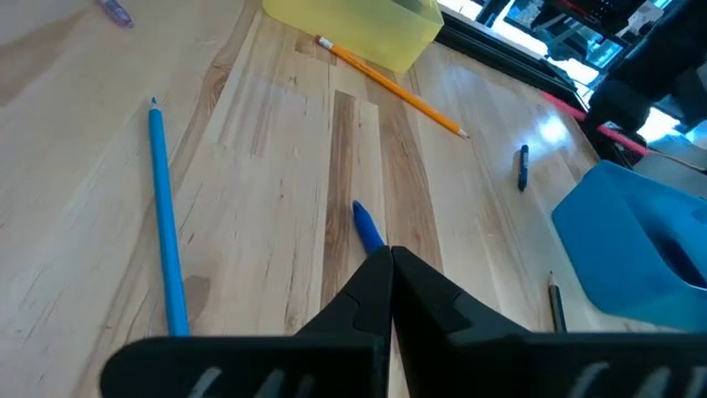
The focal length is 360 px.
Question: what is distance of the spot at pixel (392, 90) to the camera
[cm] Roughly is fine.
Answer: It's roughly 37 cm from the lens.

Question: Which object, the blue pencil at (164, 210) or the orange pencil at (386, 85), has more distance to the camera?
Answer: The orange pencil.

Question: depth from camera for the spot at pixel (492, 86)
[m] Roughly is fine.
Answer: About 0.50 m.

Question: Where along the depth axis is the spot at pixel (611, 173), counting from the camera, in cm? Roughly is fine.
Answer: It's roughly 32 cm from the lens.

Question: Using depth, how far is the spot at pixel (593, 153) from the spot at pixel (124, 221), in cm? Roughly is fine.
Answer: Around 57 cm.

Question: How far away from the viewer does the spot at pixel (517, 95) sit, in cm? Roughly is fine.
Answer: About 52 cm.

